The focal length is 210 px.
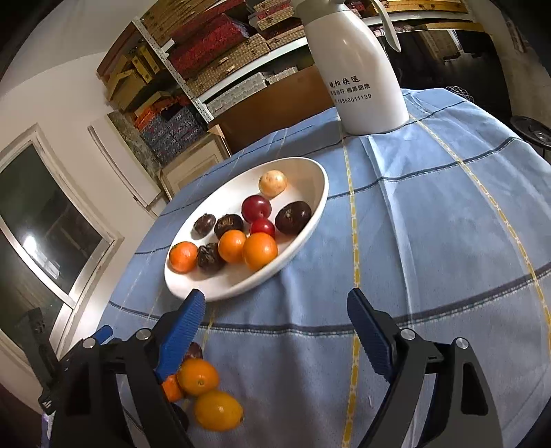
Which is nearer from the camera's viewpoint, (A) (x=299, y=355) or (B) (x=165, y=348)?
(B) (x=165, y=348)

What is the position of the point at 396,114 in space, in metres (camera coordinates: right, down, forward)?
(0.208, -0.210, 0.281)

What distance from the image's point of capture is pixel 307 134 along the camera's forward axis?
0.469m

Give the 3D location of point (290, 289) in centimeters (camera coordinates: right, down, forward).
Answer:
(1.2, 5.0, 19.1)

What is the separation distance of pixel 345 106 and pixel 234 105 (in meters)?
0.993

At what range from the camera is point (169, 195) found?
1.446 meters

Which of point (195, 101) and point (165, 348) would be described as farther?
point (195, 101)

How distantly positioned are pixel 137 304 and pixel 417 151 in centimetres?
53.7

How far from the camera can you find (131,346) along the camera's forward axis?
6.0 cm

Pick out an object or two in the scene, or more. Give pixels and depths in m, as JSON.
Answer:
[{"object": "white plate", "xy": [310, 179], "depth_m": 0.273}, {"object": "tall white thermos jug", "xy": [358, 69], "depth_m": 0.243}]

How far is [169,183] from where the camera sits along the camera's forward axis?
1.413 metres

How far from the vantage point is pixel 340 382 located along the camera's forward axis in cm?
11.3

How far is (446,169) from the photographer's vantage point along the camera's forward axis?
7.13 inches

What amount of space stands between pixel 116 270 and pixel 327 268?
1386mm

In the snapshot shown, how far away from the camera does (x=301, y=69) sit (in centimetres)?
92.7

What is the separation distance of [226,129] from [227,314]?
1.220 meters

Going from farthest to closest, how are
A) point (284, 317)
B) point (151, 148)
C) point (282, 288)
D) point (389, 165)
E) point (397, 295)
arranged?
point (151, 148), point (389, 165), point (282, 288), point (284, 317), point (397, 295)

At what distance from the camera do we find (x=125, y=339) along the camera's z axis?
27.2 cm
